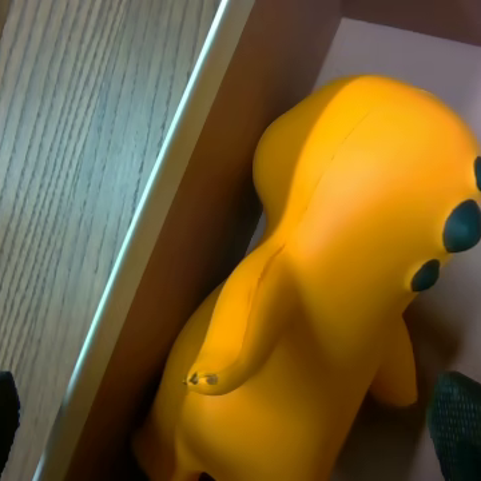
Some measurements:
[request] Determine how far the end effector tips are from the orange toy. (Unit: cm) Tell me briefly.
[reply] Around 6.4 cm, I'd say.
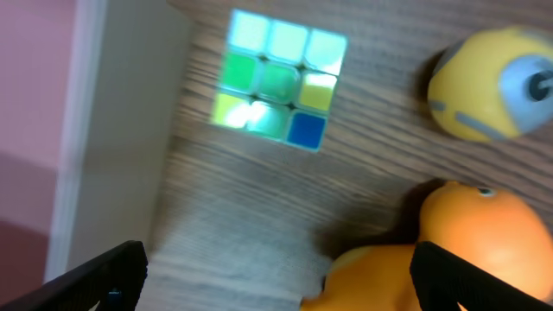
[request] Determine how far the end effector tips are from the orange toy at column 480, row 223. (Unit: cm) Tell me briefly.
[reply] Around 11.4 cm, I'd say.
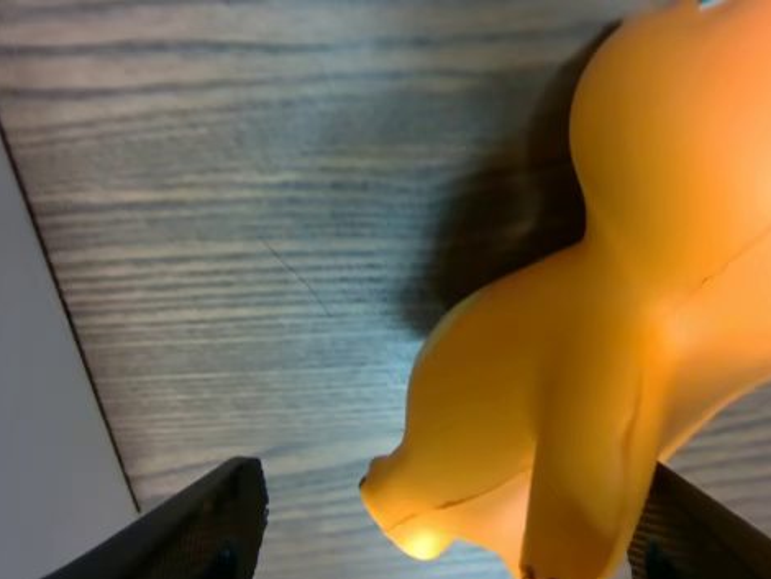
[request] Determine how far the end effector tips are from the orange toy. (Unit: cm) Tell me briefly.
[reply] Around 7.9 cm, I'd say.
